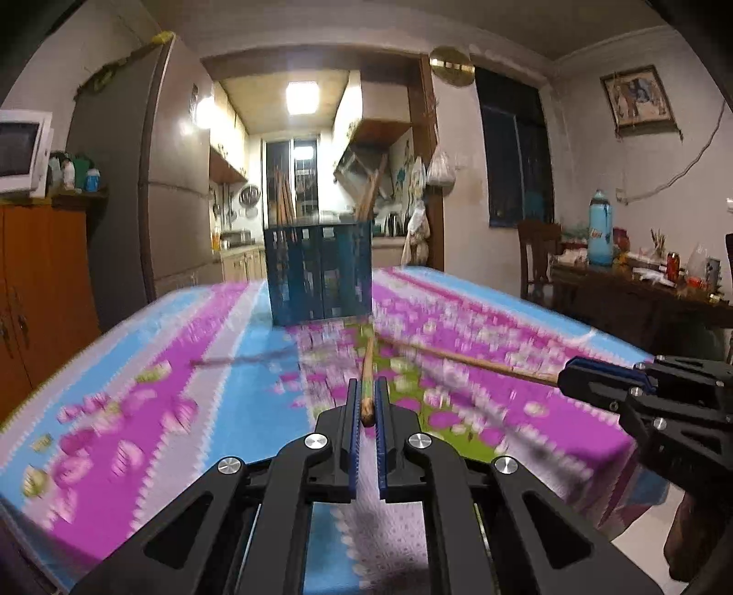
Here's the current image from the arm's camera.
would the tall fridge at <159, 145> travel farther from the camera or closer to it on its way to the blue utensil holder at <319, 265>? closer
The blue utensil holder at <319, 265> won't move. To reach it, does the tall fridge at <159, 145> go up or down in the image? down
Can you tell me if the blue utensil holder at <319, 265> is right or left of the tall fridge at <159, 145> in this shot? right
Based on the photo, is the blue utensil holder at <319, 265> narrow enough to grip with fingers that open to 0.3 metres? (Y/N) Y.
